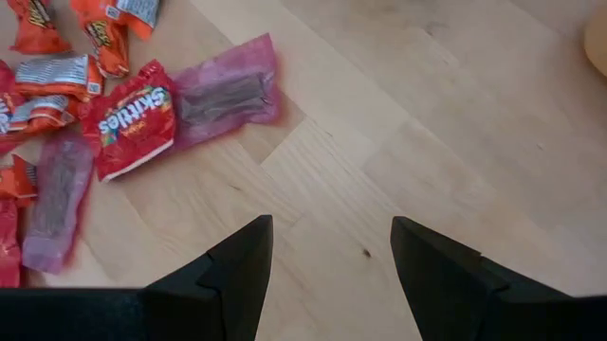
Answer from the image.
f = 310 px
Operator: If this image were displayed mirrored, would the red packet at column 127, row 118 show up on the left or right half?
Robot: right
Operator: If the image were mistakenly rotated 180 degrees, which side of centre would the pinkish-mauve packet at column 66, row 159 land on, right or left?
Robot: right
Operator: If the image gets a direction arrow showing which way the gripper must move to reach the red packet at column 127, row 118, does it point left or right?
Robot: left
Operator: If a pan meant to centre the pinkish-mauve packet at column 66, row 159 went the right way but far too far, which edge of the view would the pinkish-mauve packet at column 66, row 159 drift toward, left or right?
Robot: right
